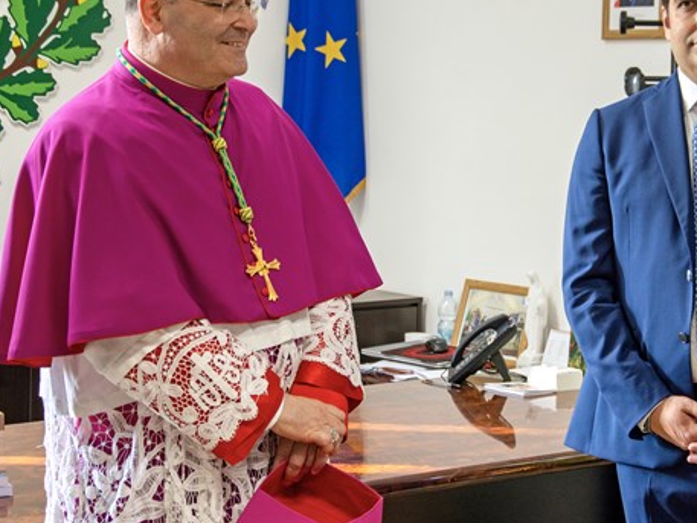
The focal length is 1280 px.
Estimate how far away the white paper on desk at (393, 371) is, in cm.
414.8
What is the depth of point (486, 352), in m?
3.660
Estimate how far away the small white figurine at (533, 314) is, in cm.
444.9
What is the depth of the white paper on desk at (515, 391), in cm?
353.3
